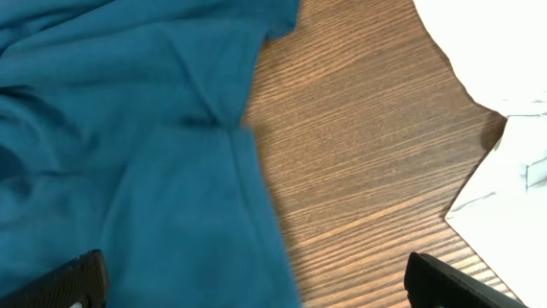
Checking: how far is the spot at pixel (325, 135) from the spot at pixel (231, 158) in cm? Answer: 8.1 centimetres
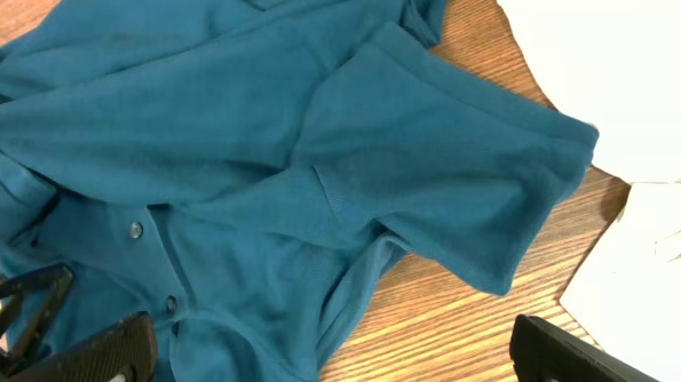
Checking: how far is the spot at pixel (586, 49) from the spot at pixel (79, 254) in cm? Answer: 38.7 centimetres
